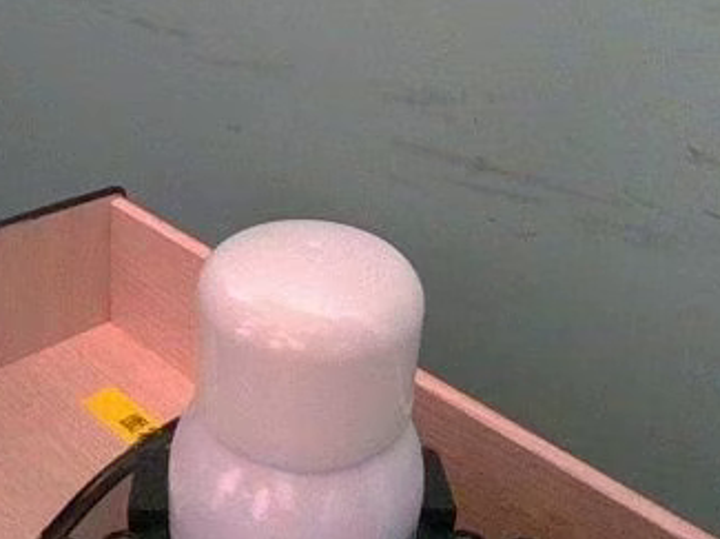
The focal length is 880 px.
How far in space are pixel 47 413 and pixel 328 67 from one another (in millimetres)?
157

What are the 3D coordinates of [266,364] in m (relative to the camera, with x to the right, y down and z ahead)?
(-0.013, 0.013, 0.117)

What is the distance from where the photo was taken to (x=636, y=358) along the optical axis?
11.99 inches

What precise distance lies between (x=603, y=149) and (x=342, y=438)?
0.186 meters

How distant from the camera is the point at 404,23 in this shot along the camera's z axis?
297mm

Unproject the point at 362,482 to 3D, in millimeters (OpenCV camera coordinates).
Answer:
(0, 30, 129)

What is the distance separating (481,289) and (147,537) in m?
0.203

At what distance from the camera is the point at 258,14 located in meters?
0.327

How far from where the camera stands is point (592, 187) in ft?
0.943

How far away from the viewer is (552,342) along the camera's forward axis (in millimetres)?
320

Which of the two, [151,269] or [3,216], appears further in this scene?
[3,216]

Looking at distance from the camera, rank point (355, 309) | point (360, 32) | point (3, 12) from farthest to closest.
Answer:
point (3, 12) → point (360, 32) → point (355, 309)

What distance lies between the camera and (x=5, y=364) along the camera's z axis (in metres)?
0.284

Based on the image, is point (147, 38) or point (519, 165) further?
point (147, 38)

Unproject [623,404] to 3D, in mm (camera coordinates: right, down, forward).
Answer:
(89, 46, 314)

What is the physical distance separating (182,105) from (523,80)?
0.153 m

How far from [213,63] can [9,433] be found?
16.9 centimetres

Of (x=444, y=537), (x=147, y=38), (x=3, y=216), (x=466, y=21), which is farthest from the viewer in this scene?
(x=3, y=216)

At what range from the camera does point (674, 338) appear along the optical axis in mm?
294

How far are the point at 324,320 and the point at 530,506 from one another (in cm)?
11.2

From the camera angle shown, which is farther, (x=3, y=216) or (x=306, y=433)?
(x=3, y=216)

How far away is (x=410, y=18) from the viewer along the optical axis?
295mm

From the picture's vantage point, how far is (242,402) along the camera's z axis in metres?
0.122
